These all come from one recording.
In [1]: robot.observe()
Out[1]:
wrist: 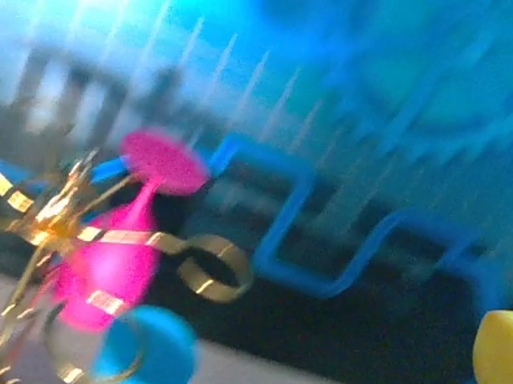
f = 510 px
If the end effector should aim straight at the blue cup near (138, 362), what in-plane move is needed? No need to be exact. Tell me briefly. Roughly 67 millimetres left and 271 millimetres down.
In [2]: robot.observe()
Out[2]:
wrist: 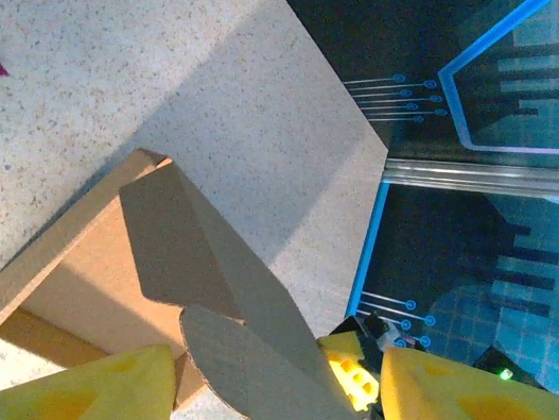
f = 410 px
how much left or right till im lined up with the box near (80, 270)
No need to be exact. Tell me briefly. Close to 147 millimetres left.
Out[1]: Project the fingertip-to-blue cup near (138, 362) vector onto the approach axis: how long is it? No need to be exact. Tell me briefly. Looks like 223 millimetres.
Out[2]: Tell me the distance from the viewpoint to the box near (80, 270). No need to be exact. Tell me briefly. Looks like 308 millimetres.
